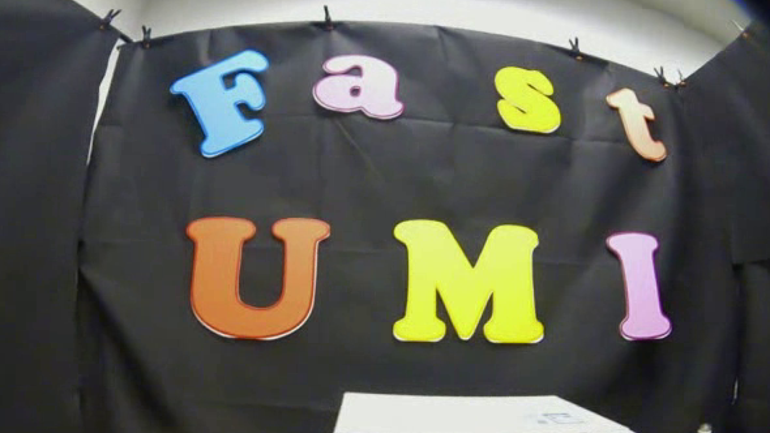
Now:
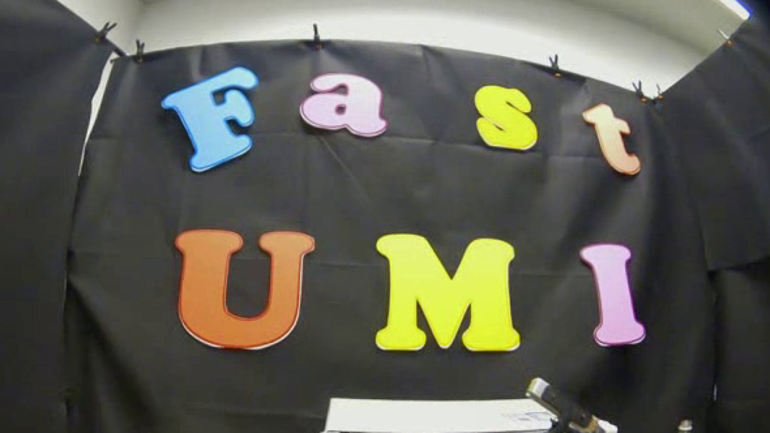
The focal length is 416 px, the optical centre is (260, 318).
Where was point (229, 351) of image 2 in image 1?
[242, 342]
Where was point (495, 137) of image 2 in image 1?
[517, 120]
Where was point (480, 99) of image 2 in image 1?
[501, 81]
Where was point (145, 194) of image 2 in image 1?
[155, 182]
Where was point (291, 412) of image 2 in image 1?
[306, 405]
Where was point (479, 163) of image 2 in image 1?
[501, 147]
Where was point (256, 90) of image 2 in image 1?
[267, 73]
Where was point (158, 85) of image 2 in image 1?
[166, 70]
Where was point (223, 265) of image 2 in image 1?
[236, 254]
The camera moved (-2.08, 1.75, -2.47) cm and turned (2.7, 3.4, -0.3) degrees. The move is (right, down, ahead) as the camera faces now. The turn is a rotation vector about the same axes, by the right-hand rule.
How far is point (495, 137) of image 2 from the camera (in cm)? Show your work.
Same point in image 1: (517, 120)
Lens distortion: too large to triangulate
Depth ≈ 88.5 cm
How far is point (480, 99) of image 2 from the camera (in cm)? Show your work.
Same point in image 1: (501, 81)
Lens distortion: too large to triangulate
Depth ≈ 90.1 cm
